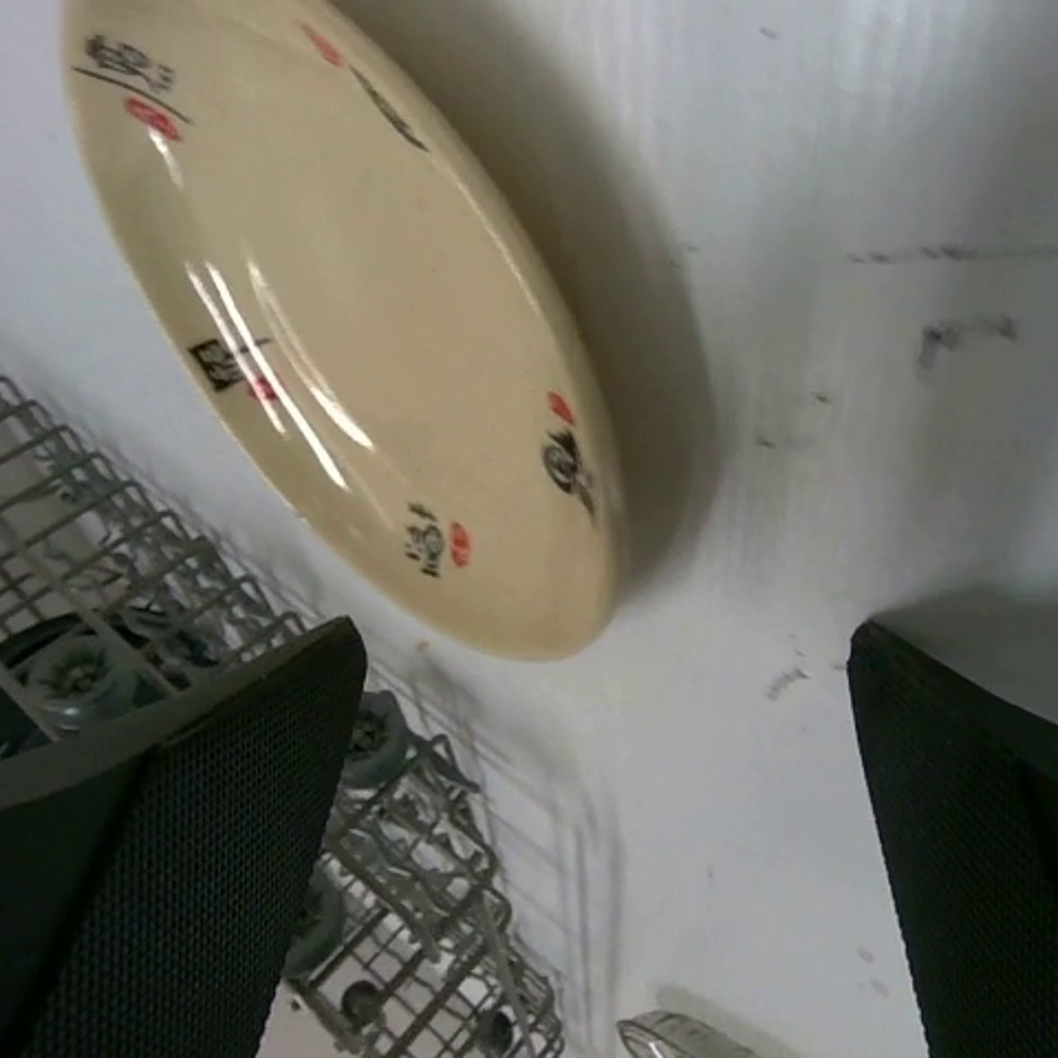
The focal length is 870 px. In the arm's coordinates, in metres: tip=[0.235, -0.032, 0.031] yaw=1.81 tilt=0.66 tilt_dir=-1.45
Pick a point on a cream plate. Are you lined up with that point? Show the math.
Cream plate: pixel (331, 263)
Going straight down, the gripper lands at: (690, 555)
Gap right in the image ≈ -0.087 m
Gap up in the image ≈ 0.032 m
Image right, in the arm's axes = (cos(yaw), sin(yaw)) = (cos(1.81), sin(1.81)) = (-0.237, 0.972)
Image up, in the arm's axes = (-sin(yaw), cos(yaw)) = (-0.972, -0.237)
Move = gap right × image right + gap up × image up = -0.087 × (-0.237, 0.972) + 0.032 × (-0.972, -0.237) = (-0.010, -0.092) m
New position = tip + move = (0.235, -0.032) + (-0.010, -0.092) = (0.225, -0.124) m
Distance to move = √((-0.010)² + (-0.092)²) = 0.093 m
Lined up (within 0.02 m)? 0.093 ≥ 0.02, so no
